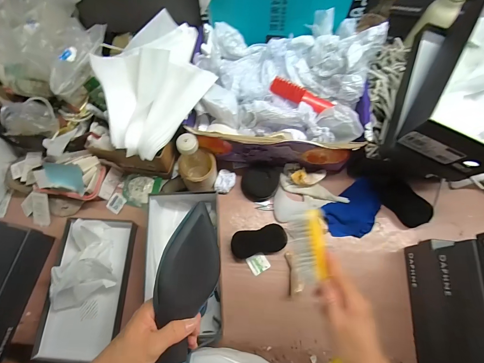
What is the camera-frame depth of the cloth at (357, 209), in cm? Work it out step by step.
Opposite edges: (328, 231), (375, 194)
Actual size across the view ≈ 14.6 cm
Apparent size = √((375 - 328)² + (231 - 194)²) = 60 px
Focal length ≈ 260 px
Distance = focal length · actual size / apparent size = 260 · 14.6 / 60 = 63.3 cm
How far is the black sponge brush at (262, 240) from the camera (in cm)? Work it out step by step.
Opposite edges: (230, 249), (287, 236)
Actual size across the view ≈ 13.7 cm
Apparent size = √((287 - 230)² + (249 - 236)²) = 58 px
Distance = focal length · actual size / apparent size = 260 · 13.7 / 58 = 61.4 cm
